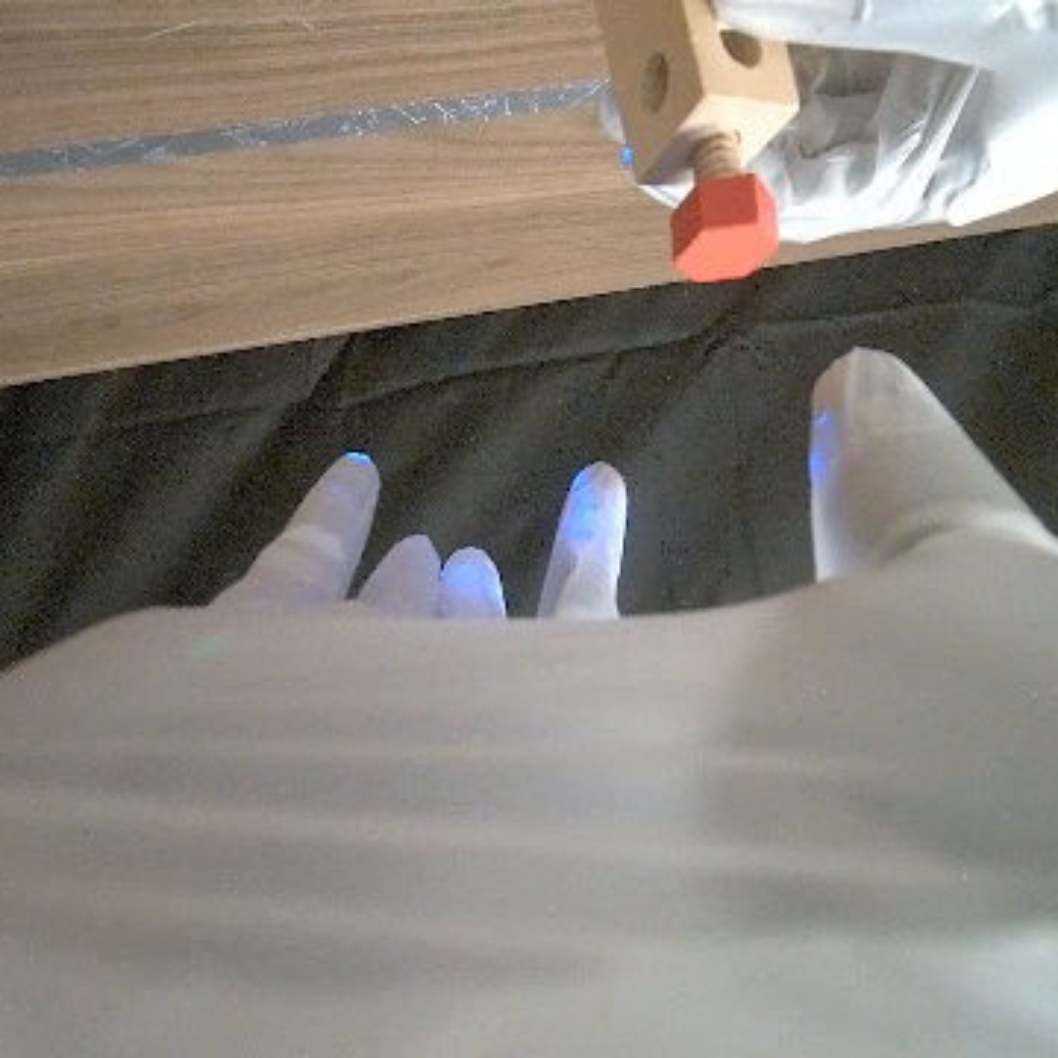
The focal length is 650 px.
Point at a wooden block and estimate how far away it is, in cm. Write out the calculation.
Pixel: (700, 77)
Edges: (618, 94), (787, 55)
Size in the image = √((787 − 618)² + (94 − 55)²) = 173 px
True size ≈ 3.9 cm
Distance from the camera = focal length × true size / size in the image = 650 × 3.9 / 173 = 14.7 cm
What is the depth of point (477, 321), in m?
0.625
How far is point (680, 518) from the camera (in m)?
0.644
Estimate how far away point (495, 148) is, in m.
0.405
